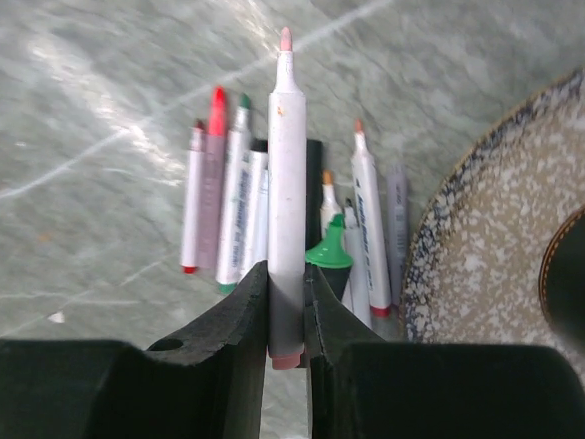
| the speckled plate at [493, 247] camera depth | 215 mm |
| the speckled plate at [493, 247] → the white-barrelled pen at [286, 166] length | 146 mm |
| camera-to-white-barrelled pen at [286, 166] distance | 128 mm |
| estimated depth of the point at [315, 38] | 209 mm |
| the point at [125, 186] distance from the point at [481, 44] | 211 mm |
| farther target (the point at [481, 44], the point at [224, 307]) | The point at [481, 44] |
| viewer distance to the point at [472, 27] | 202 mm |
